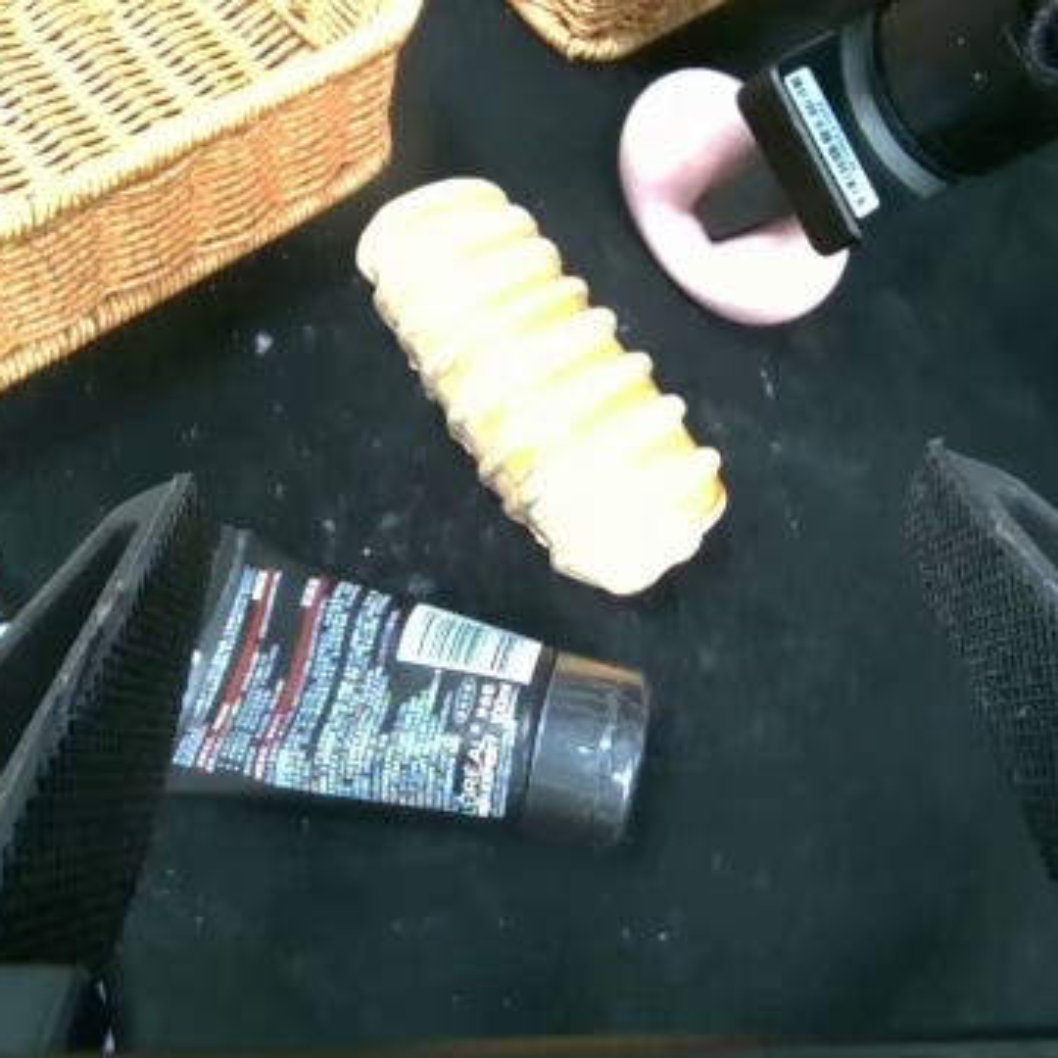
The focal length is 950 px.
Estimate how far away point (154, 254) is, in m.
0.28
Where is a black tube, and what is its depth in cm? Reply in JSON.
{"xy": [371, 700], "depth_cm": 24.6}
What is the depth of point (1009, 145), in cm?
23.4
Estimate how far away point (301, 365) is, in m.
0.31
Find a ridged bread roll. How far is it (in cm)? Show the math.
Position in the image: (601, 474)
Edge pixels: (403, 197), (672, 564)
Span in the image = √((672 - 403)² + (564 - 197)²) = 455 px
True span ≈ 14.2 cm
Depth = focal length × true span / span in the image = 950 × 14.2 / 455 = 29.6 cm
